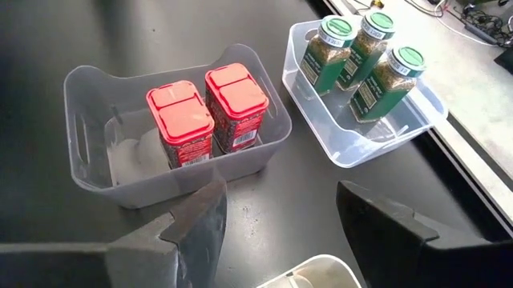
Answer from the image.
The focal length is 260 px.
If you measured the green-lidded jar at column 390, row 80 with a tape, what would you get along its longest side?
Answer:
Around 11.3 cm
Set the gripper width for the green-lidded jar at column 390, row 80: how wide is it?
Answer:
Around 5.3 cm
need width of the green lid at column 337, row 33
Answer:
Around 4.2 cm
